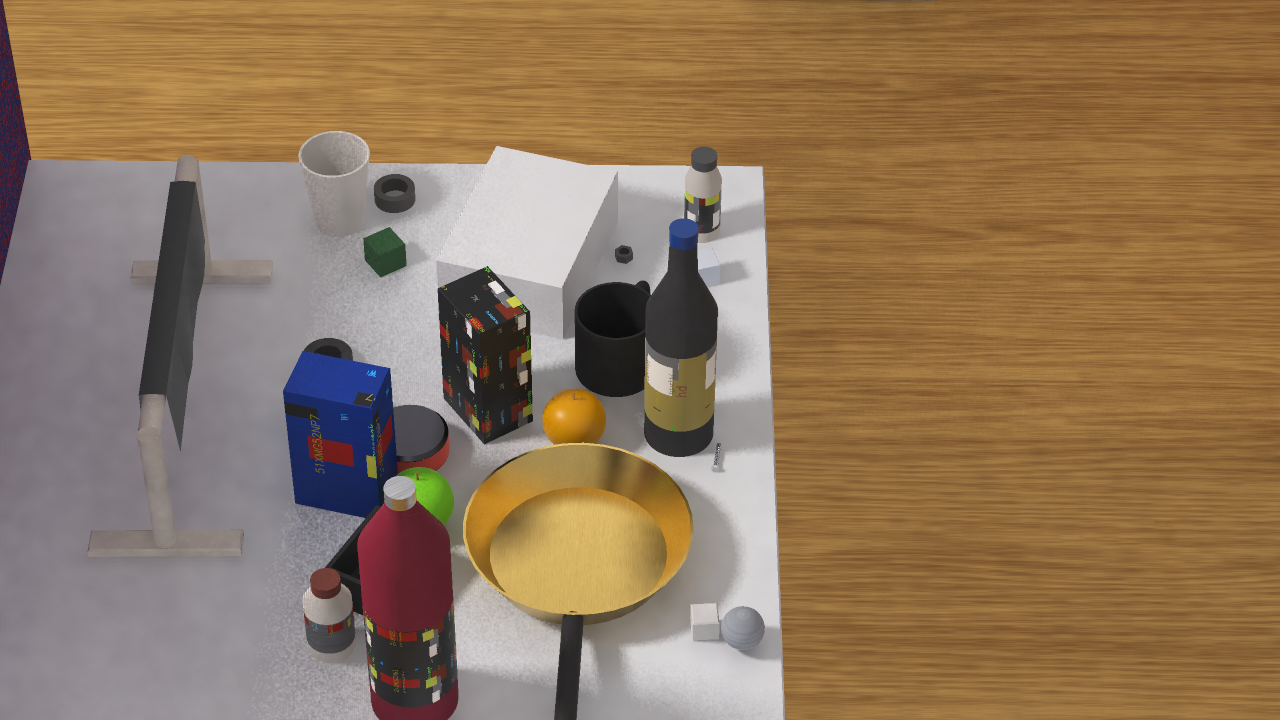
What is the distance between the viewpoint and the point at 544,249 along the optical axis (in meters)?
3.337

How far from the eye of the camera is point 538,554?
122.70 inches

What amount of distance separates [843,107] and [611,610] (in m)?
2.234

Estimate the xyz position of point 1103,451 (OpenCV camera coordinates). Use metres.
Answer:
(0.706, 0.139, 4.531)

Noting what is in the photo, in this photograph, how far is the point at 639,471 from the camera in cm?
316.2

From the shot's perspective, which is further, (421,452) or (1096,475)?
(1096,475)

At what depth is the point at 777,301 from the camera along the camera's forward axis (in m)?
4.759

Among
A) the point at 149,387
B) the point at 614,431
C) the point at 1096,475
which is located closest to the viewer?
the point at 149,387

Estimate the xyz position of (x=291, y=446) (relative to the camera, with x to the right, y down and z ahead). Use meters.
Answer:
(-0.364, 0.090, 3.106)

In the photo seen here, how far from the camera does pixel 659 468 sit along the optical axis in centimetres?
314.9

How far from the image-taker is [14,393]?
10.772 ft

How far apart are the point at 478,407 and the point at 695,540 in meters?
0.279

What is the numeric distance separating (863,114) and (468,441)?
200.3 cm

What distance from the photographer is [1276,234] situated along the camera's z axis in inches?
192.18

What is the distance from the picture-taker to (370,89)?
5.126 m

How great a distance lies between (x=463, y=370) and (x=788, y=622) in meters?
1.218
